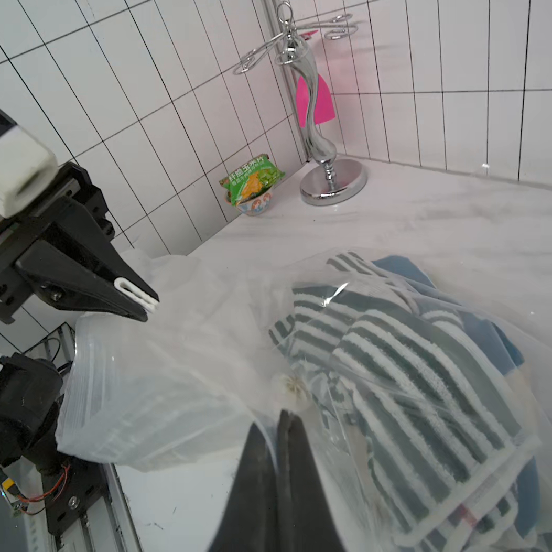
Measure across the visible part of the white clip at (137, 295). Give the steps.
Actual size ≈ 3.1 cm
Opposite edges: (115, 279), (155, 308)
Apparent size = sqrt((155 - 115)^2 + (308 - 279)^2) = 49 px
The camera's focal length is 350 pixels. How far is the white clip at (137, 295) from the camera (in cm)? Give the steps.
Distance = focal length * actual size / apparent size = 350 * 3.1 / 49 = 22.1 cm
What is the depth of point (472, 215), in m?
0.586
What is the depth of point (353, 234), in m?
0.651
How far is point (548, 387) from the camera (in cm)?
35.4
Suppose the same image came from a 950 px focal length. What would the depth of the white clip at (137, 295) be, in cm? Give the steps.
Distance = focal length * actual size / apparent size = 950 * 3.1 / 49 = 60.1 cm
